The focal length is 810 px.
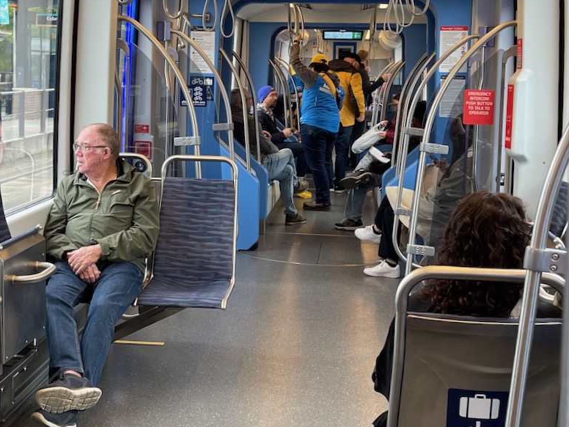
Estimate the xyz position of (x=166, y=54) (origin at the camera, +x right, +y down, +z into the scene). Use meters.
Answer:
(-0.67, -0.89, 4.50)

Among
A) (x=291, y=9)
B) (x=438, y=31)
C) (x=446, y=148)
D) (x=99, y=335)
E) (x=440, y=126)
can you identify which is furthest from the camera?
(x=291, y=9)

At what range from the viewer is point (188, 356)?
437 centimetres

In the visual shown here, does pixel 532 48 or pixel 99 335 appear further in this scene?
pixel 532 48

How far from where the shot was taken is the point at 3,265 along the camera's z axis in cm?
331

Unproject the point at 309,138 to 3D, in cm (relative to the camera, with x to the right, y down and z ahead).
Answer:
(27, -82, 884)

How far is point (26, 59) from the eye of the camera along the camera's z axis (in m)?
4.53

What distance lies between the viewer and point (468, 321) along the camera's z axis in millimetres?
2084

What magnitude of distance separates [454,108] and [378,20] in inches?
380

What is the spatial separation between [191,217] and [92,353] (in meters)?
0.99

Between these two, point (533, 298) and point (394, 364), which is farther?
point (394, 364)

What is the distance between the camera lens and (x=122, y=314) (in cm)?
395

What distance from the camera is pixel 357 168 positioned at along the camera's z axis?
7.93m

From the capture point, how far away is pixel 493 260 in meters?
2.37

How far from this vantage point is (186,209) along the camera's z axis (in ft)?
14.3

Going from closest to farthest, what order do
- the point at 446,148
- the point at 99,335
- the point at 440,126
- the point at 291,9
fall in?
the point at 99,335
the point at 446,148
the point at 440,126
the point at 291,9

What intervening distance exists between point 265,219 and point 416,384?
19.7 ft

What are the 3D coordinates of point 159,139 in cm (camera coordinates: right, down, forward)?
(-85, -51, 551)

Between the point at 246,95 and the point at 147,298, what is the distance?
134 inches

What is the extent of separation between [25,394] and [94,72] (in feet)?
7.15

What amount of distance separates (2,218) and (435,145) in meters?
2.35

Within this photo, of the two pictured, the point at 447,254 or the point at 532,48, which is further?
the point at 532,48

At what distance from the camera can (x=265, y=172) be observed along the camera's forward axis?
7.43m
